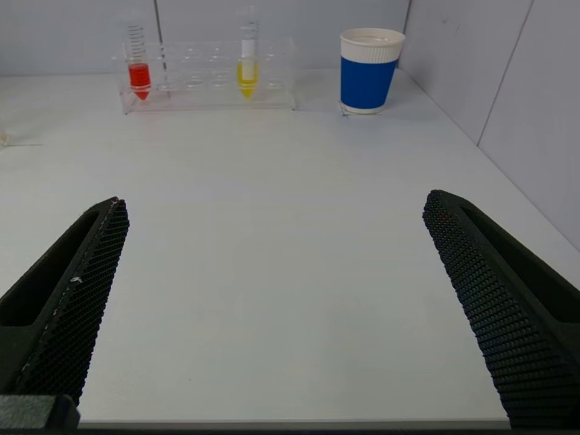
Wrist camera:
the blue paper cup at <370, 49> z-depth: 45.6 centimetres
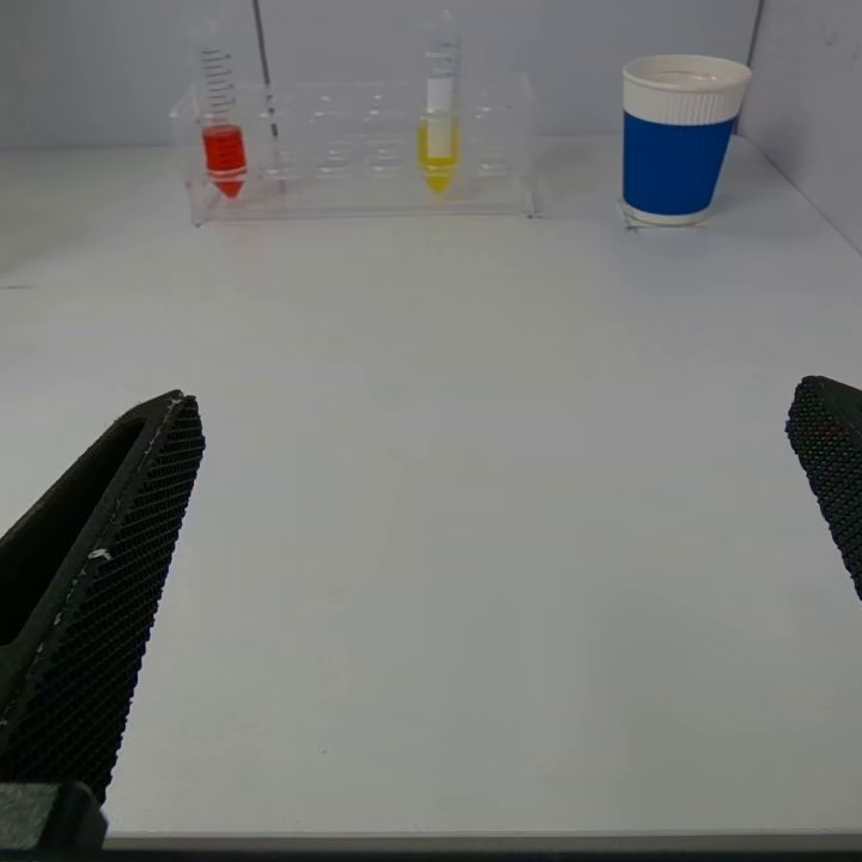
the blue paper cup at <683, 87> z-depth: 45.3 centimetres
